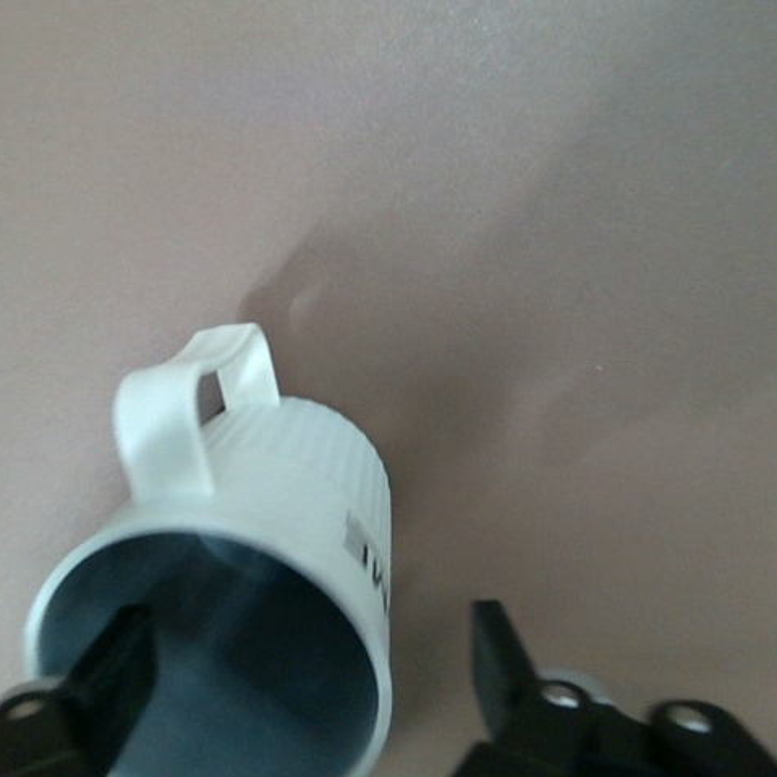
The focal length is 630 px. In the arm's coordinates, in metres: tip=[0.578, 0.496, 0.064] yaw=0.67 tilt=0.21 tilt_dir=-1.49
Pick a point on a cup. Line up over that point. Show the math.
Cup: at (250, 533)
Spot straight below the gripper: (343, 515)
Error right in the picture ≈ -0.007 m
Error up in the picture ≈ 0.041 m (measured parallel to the ground, though from here the point appears below the landing spot)
Picture right, in the arm's axes = (cos(yaw), sin(yaw)) = (cos(0.67), sin(0.67)) = (0.784, 0.621)
Picture up, in the arm's axes = (-sin(yaw), cos(yaw)) = (-0.621, 0.784)
Move = error right · picture right + error up · picture up = -0.007 · (0.784, 0.621) + 0.041 · (-0.621, 0.784) = (-0.031, 0.028) m
Goal = tip + move = (0.578, 0.496) + (-0.031, 0.028) = (0.547, 0.524) m
Distance to move = √((-0.031)² + 0.028²) = 0.042 m
Lined up to begin with (within 0.02 m)? 0.042 ≥ 0.02, so no
